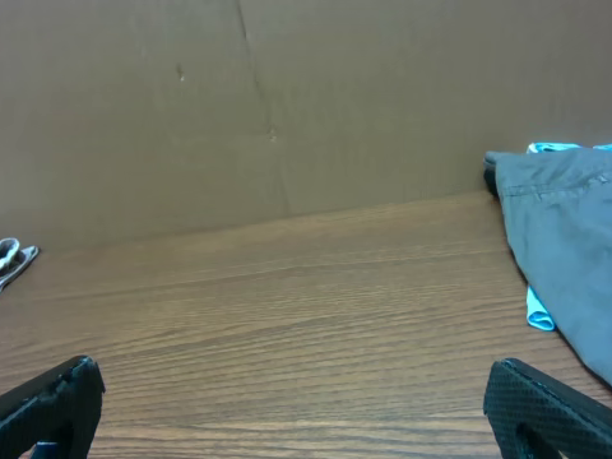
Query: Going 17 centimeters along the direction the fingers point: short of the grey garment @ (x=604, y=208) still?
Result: yes
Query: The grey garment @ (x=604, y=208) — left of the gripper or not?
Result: no
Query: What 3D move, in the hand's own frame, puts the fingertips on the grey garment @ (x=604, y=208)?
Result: 30.2 centimeters to the right, 7.7 centimeters down and 30.2 centimeters forward
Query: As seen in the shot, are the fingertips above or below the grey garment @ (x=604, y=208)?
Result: below
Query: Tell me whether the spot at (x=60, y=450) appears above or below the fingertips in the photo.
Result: below
